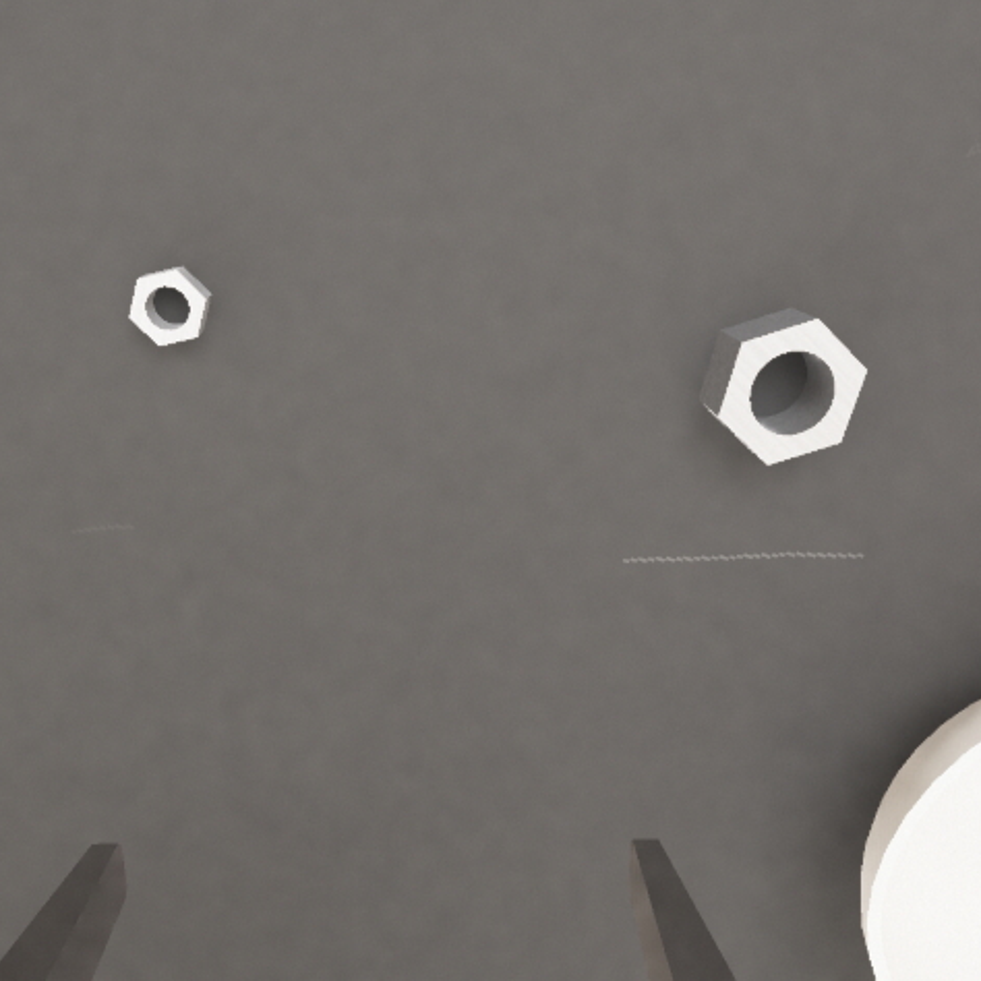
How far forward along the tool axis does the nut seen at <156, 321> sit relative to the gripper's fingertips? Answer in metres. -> 0.088 meters
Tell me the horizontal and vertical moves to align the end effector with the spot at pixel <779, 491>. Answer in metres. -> 0.080 meters right; 0.014 meters up
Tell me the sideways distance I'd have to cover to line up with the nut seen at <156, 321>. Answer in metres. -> 0.047 meters left
